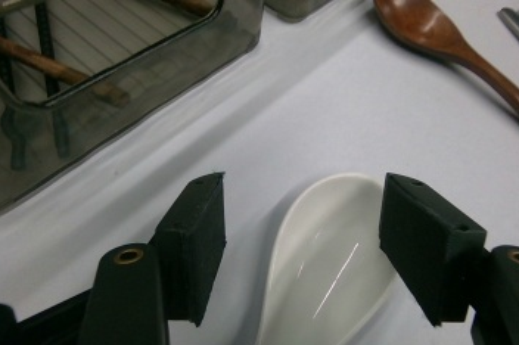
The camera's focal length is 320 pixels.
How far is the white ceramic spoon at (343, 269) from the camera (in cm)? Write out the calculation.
True size ≈ 4.0 cm
Opposite edges: (272, 257), (394, 278)
Size in pixels = √((394 − 272)² + (278 − 257)²) = 124 px
Depth = focal length × true size ÷ size in pixels = 320 × 4.0 ÷ 124 = 10.3 cm
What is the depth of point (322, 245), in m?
0.108
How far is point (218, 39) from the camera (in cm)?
14.6
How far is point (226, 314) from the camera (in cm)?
10.8
